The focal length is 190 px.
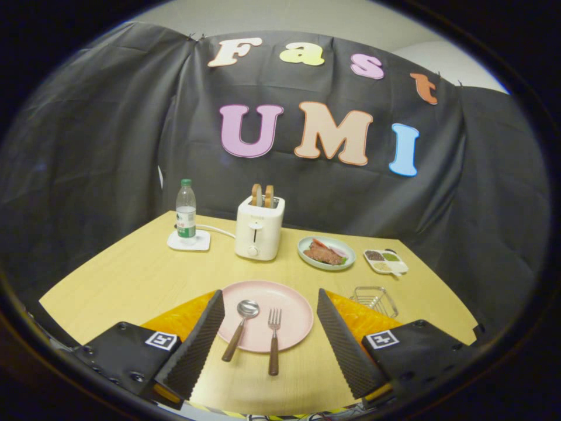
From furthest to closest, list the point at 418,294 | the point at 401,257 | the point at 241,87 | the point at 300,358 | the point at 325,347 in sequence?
the point at 241,87, the point at 401,257, the point at 418,294, the point at 325,347, the point at 300,358

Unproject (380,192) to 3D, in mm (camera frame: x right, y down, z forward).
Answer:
(475, -105, 823)

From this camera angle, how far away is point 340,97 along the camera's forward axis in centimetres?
71.4

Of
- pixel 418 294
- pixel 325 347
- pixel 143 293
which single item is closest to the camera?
pixel 325 347

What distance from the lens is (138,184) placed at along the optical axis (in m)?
0.726

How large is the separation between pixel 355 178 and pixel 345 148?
0.161 m

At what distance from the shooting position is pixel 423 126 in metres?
0.695

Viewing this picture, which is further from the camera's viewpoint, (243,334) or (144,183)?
(144,183)

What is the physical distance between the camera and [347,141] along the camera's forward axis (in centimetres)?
77.5

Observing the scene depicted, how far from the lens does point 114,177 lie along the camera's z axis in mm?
612

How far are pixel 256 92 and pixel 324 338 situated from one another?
40.87 inches

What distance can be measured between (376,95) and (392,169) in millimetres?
445

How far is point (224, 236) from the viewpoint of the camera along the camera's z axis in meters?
0.642

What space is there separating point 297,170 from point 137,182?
761 mm

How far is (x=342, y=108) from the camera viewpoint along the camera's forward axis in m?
0.731

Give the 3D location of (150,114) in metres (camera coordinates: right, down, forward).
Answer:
(-0.617, -0.544, 0.645)

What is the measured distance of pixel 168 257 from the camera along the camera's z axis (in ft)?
1.506

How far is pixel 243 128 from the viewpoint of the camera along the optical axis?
0.789 m

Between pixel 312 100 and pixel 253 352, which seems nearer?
pixel 253 352

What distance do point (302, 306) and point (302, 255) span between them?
218 millimetres

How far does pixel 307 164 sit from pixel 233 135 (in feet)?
1.215

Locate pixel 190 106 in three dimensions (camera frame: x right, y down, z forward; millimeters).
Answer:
(-444, -607, 744)

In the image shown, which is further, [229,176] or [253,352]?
[229,176]
